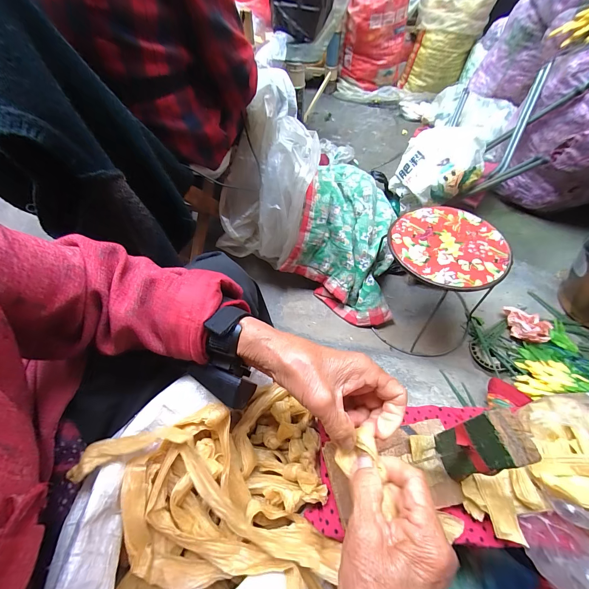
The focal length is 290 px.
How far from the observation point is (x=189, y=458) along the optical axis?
0.28 m

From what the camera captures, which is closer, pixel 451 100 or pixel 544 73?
pixel 544 73

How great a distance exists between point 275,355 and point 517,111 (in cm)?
146.0

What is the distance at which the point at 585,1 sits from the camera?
85.5cm

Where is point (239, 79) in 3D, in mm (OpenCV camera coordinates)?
(-129, -500, 666)

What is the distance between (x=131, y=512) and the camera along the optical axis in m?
0.26

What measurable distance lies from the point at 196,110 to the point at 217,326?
0.61m

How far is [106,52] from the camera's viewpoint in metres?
0.49

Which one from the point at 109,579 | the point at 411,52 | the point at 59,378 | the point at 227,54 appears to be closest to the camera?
the point at 109,579

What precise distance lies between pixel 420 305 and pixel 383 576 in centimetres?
85.3

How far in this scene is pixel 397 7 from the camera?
4.475ft

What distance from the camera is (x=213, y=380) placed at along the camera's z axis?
0.951ft

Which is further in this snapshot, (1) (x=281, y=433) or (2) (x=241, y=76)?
(2) (x=241, y=76)

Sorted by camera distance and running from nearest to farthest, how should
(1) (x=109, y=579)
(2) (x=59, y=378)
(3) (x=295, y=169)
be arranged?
1. (1) (x=109, y=579)
2. (2) (x=59, y=378)
3. (3) (x=295, y=169)

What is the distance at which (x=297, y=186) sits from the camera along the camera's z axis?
757mm

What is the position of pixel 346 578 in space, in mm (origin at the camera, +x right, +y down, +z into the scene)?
(33, 177, 179)

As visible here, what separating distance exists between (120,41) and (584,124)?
123.9 centimetres

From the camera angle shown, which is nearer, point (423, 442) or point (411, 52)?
point (423, 442)

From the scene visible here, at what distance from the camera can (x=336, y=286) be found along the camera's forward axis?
92.0 cm

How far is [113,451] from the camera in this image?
0.26 metres

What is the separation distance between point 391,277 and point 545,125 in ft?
2.33

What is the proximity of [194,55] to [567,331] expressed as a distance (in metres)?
1.23

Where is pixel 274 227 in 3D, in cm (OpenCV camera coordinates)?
(-5.9, -19.3, 83.5)
